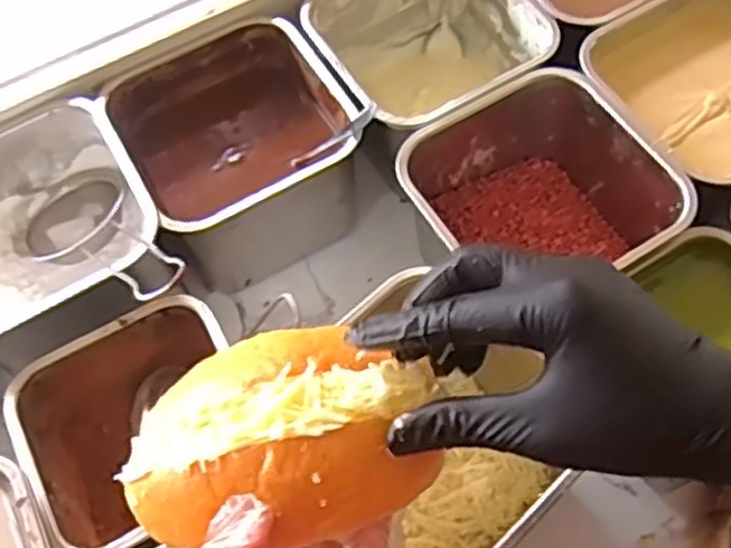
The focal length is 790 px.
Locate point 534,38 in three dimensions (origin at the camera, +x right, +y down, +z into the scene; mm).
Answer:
(114, -158, 523)

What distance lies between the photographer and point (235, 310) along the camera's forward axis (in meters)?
0.54

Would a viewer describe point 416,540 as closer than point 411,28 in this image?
Yes

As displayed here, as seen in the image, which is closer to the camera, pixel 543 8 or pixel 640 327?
pixel 640 327

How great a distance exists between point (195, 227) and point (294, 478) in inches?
7.96

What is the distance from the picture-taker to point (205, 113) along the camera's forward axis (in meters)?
0.53

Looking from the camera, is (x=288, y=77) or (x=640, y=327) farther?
(x=288, y=77)

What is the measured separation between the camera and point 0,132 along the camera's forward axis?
1.640ft

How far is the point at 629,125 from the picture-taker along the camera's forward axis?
462 mm

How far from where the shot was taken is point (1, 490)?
389mm

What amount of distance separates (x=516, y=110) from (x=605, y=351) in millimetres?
277

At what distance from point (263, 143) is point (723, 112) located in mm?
297

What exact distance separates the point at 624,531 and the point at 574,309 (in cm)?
25.5

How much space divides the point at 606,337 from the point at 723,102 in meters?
0.30

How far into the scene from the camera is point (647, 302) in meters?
0.27

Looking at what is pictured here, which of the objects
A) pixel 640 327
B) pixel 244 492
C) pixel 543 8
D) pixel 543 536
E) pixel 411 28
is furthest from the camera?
pixel 411 28

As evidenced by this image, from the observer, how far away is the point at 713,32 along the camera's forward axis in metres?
0.52

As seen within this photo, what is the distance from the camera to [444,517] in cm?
46.8

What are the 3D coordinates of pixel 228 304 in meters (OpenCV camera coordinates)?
(-0.093, 0.021, 0.546)

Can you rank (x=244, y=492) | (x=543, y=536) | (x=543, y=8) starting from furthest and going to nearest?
(x=543, y=8), (x=543, y=536), (x=244, y=492)

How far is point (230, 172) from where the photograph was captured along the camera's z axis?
1.688 feet

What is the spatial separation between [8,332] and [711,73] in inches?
18.11

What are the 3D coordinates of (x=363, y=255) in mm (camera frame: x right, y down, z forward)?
(-1, -13, 566)
